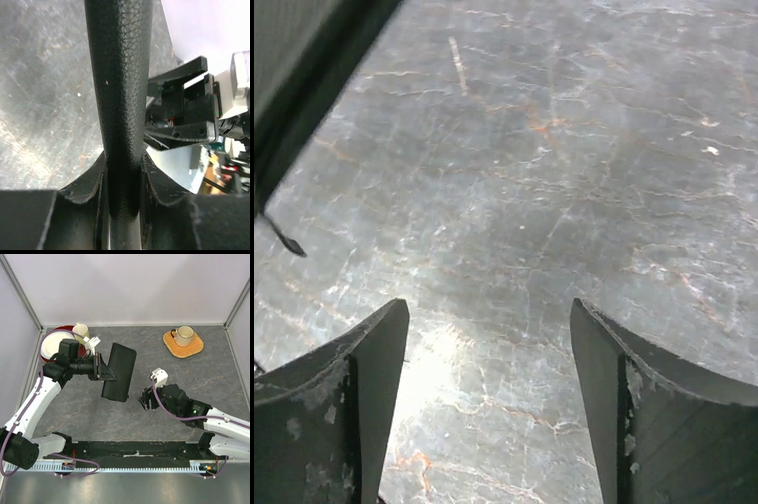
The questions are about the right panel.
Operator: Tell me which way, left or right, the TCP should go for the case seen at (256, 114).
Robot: Looks like left.
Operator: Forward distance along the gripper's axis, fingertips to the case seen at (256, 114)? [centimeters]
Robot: That'd be 1.0 centimeters.
